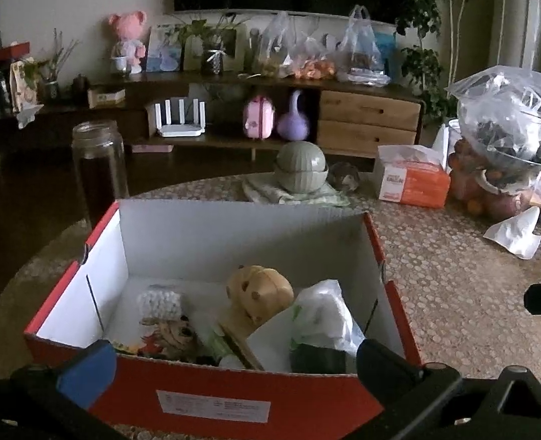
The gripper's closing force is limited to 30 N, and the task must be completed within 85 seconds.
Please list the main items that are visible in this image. The image shows an open red and white box holding assorted items, a lidded jar, a small orange-red box, a basket covered with clear plastic, a pink teddy bear, potted plants and a wooden cabinet.
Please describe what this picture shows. The picture shows dark gripper parts in front of an open red and white box of assorted items on a speckled table, with a wooden cabinet bearing plants and ornaments in the background.
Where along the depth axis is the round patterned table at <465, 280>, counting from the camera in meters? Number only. 0.48
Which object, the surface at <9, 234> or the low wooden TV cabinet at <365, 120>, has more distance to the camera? low wooden TV cabinet at <365, 120>
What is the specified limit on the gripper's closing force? 30 N
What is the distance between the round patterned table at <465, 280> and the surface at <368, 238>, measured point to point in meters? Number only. 0.22
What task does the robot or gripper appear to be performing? The gripper appears to be positioned at an open box of assorted items, possibly in order to handle the box or its contents.
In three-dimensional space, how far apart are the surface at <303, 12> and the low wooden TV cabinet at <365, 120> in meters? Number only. 0.64
